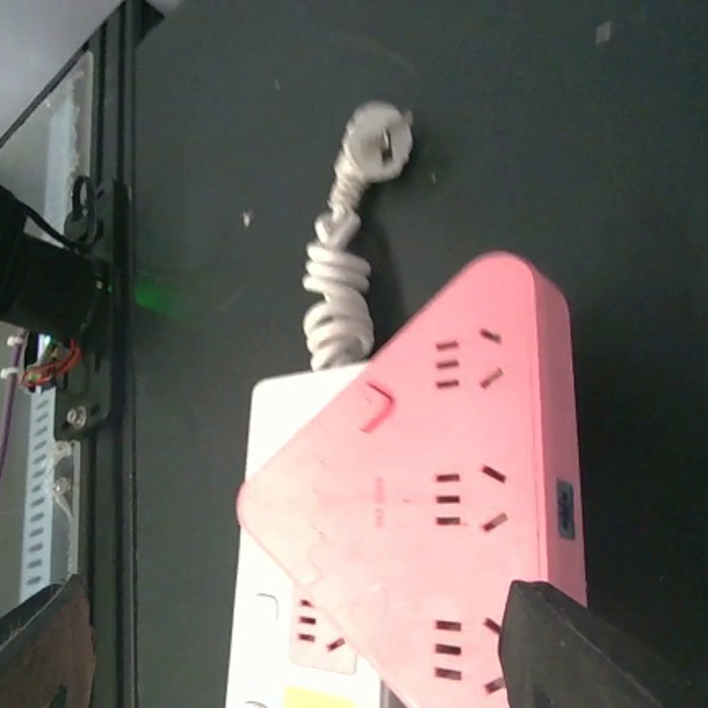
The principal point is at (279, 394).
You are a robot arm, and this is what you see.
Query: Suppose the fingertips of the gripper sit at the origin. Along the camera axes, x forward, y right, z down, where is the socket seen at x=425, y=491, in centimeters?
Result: (9.9, 4.2, -0.4)
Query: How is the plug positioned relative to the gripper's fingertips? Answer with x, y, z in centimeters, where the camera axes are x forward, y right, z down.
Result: (20.3, 4.4, -15.3)
